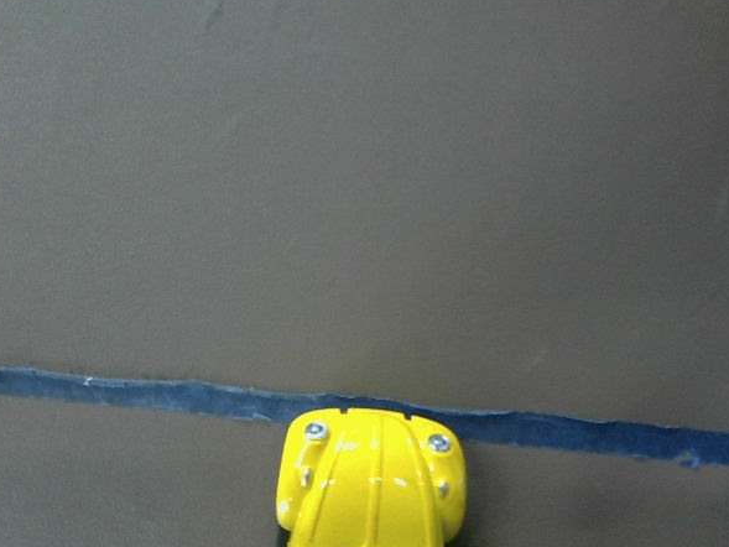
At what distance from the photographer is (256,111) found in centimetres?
16.4

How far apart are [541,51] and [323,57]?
0.206 feet

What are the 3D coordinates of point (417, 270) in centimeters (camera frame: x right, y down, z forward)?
(1.5, -0.1, 16.4)

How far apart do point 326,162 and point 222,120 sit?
0.032 meters

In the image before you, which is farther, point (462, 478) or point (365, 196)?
point (365, 196)

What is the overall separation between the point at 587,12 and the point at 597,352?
98 millimetres

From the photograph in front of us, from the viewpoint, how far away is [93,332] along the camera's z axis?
0.160m

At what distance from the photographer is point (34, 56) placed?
16.2 centimetres

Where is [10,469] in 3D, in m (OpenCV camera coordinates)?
(-0.099, 0.055, 0.158)

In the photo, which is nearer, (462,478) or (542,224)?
(462,478)

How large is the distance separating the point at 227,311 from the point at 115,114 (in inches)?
2.50

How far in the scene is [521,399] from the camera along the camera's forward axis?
16.4 cm

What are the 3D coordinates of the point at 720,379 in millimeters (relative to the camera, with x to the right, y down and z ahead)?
(103, 31, 167)

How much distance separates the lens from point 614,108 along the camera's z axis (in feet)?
0.549

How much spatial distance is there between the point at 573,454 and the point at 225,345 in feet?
0.341

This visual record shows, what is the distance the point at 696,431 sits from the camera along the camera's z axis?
0.166 metres

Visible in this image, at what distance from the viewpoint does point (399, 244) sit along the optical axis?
0.539 ft

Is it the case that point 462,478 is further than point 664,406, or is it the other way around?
point 664,406

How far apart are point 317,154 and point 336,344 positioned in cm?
5.4

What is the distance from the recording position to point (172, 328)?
161 millimetres

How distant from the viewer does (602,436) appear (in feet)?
0.541
